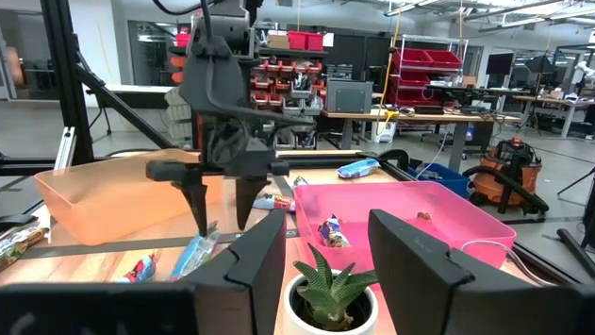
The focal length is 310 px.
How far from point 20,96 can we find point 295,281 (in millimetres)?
5691

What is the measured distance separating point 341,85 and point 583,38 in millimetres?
5461

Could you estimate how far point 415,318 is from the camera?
7.3 cm

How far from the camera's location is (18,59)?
414.0 cm

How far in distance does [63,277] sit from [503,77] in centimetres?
435.4

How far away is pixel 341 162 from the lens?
0.814 meters

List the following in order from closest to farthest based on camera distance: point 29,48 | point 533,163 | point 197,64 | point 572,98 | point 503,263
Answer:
point 197,64, point 503,263, point 533,163, point 29,48, point 572,98

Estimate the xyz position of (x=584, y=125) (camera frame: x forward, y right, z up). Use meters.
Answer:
(5.034, 4.782, 0.693)

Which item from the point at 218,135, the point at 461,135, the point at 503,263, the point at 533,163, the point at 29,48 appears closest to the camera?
the point at 218,135

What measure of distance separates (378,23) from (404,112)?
2.965 meters

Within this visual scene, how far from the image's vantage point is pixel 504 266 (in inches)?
16.45

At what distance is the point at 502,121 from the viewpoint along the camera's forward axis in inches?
102.53

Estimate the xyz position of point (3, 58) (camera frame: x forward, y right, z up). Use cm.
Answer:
(409.3, -396.9, 146.3)

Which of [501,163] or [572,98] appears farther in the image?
[572,98]

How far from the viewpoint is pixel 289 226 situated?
49.9cm

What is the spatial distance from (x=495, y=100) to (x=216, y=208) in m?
3.893

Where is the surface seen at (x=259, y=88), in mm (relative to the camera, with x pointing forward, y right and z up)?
(2344, -290, 608)

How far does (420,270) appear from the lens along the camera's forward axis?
7.1 centimetres

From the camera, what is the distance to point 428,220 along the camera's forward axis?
536mm

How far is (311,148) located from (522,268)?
7.096ft

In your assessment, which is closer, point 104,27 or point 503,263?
point 503,263

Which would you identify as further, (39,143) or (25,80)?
(25,80)

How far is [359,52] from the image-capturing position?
15.207 feet
